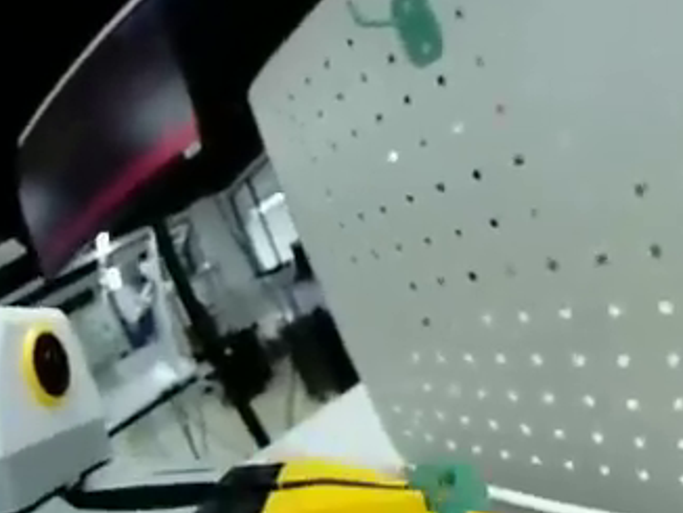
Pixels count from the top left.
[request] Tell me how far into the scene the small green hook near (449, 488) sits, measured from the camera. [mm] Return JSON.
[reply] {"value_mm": 110}
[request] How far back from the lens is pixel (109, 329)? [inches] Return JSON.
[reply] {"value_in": 170.5}
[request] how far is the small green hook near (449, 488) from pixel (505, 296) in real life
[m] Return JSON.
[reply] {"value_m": 0.133}
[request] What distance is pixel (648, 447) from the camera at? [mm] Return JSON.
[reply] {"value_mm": 173}
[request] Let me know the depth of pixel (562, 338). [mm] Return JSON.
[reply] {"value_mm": 200}
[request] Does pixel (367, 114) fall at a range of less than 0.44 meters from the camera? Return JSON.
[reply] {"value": true}
